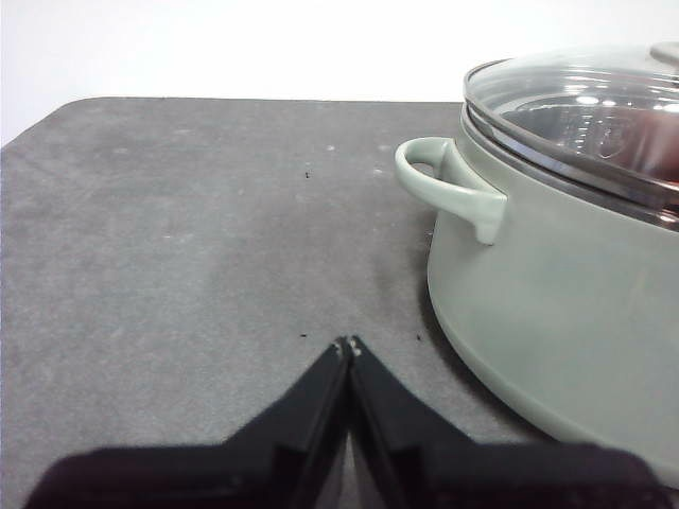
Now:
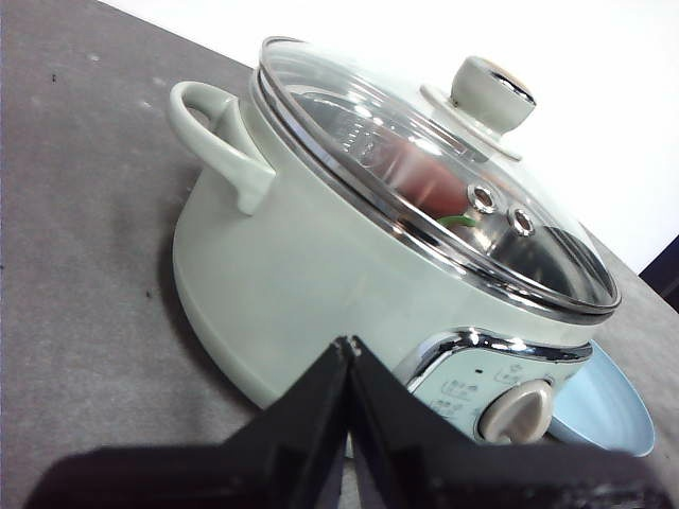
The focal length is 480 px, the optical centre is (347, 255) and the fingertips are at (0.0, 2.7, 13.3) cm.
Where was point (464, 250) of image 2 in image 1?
out of view
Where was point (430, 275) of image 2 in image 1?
out of view
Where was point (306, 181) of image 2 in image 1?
[541, 196]
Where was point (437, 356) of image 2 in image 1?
out of view
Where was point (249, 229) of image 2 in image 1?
[494, 258]
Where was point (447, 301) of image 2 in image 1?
out of view
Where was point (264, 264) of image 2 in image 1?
[518, 289]
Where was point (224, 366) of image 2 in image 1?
[505, 398]
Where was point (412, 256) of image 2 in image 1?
out of view
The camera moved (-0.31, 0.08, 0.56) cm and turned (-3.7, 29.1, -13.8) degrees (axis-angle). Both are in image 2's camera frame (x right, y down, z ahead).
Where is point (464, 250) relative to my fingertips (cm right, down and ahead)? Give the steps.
In image 1: out of view, so can't triangulate
Depth ≈ 18.4 cm
Right of the camera = (x - centre x) × depth / focal length = (464 - 347) × 18.4 / 480 = 4.5 cm
Down from the camera = (y - centre y) × depth / focal length = (250 - 255) × 18.4 / 480 = -0.2 cm
From the fingertips = (right, down, depth) - fingertips = (4.5, -0.2, 18.4) - (0.0, 2.7, 13.3) = (4.5, -2.9, 5.1) cm
Would closing now pinch that exact spot? no
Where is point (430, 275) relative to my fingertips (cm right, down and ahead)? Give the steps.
In image 1: out of view, so can't triangulate
Depth ≈ 18.4 cm
Right of the camera = (x - centre x) × depth / focal length = (430 - 347) × 18.4 / 480 = 3.2 cm
Down from the camera = (y - centre y) × depth / focal length = (275 - 255) × 18.4 / 480 = 0.8 cm
From the fingertips = (right, down, depth) - fingertips = (3.2, 0.8, 18.4) - (0.0, 2.7, 13.3) = (3.2, -1.9, 5.1) cm
Would closing now pinch that exact spot? no
